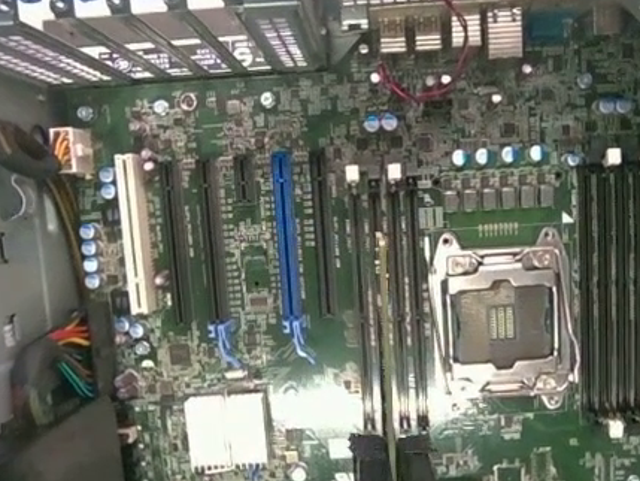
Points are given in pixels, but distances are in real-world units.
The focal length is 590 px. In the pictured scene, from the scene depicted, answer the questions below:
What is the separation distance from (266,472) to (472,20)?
10.63 inches

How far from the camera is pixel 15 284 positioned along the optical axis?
0.955ft

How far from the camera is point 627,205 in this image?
0.31m

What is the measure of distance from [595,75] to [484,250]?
0.11 m

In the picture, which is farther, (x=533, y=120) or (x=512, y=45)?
(x=533, y=120)

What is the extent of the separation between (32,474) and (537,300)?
0.26 m

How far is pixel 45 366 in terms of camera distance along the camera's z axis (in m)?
0.28

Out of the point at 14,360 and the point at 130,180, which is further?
the point at 130,180

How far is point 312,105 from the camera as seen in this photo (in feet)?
1.07

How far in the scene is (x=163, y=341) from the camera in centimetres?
34.0

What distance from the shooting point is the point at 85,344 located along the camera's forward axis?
0.32 m

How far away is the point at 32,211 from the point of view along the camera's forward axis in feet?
0.99

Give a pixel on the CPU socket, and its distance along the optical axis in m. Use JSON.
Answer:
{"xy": [502, 320], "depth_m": 0.320}

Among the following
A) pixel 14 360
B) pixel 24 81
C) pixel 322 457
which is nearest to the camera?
pixel 14 360

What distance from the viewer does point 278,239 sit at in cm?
32.0

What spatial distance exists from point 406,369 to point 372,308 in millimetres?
40

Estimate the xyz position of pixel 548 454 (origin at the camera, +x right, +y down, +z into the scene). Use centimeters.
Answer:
(13.2, 12.4, 32.4)

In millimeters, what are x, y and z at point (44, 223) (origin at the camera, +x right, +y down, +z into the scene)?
(-144, -9, 320)
